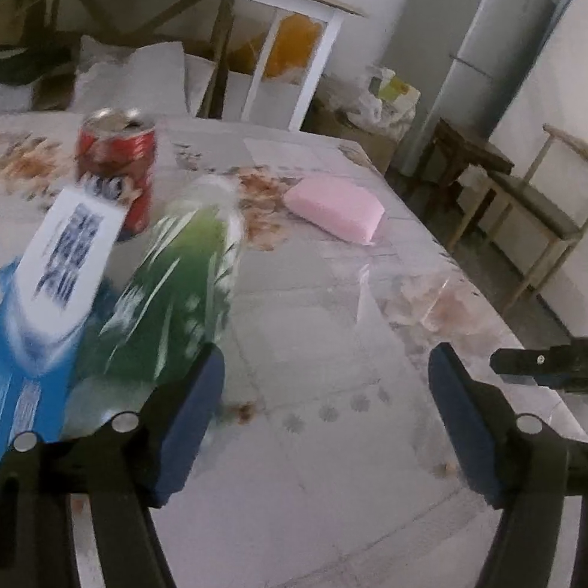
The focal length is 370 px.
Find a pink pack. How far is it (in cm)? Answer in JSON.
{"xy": [334, 211], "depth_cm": 36.4}
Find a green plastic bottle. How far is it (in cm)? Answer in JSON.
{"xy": [178, 288], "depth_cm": 16.4}
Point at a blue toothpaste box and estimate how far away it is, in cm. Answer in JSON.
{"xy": [23, 336], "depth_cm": 12.0}
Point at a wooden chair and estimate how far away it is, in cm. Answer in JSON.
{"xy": [543, 206], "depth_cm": 117.5}
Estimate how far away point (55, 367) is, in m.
0.124
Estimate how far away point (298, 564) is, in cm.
13.3
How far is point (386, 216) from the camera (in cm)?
44.9
